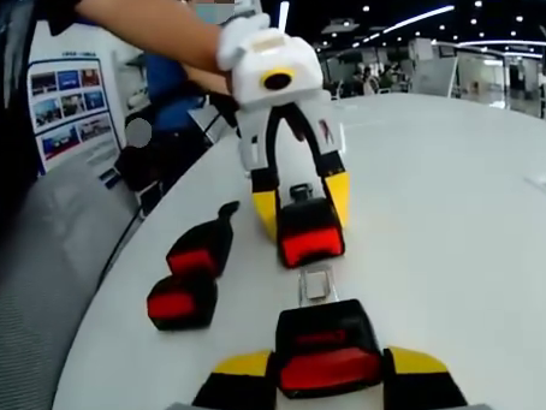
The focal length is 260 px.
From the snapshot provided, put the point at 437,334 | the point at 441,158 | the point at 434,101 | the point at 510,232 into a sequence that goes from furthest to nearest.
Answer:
the point at 434,101, the point at 441,158, the point at 510,232, the point at 437,334

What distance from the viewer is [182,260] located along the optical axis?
0.204m

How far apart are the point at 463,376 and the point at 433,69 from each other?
1.692m

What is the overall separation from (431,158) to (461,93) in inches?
251.06

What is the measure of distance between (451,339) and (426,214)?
5.34 inches

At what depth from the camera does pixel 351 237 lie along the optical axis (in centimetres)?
20.9

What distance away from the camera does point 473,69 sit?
3974 mm

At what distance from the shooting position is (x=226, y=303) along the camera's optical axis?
0.595 feet

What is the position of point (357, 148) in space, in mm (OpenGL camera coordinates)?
(151, 107, -439)

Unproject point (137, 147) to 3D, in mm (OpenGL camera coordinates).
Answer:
(-1149, 508, -1885)

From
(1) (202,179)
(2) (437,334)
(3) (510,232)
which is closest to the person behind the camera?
(2) (437,334)

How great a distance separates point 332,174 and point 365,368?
6.34 inches

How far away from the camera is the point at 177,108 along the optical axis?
1.125 m

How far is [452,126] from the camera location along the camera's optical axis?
18.50 inches

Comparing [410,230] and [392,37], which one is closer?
[410,230]

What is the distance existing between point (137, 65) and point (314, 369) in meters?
3.228

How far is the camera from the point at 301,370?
0.298 feet

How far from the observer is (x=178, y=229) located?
33.9cm

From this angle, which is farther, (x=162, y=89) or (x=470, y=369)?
(x=162, y=89)

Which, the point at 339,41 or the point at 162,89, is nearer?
the point at 162,89

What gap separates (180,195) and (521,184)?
558mm

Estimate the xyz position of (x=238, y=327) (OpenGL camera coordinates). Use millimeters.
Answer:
(-26, -82, -157)

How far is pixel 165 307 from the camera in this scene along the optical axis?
0.522ft
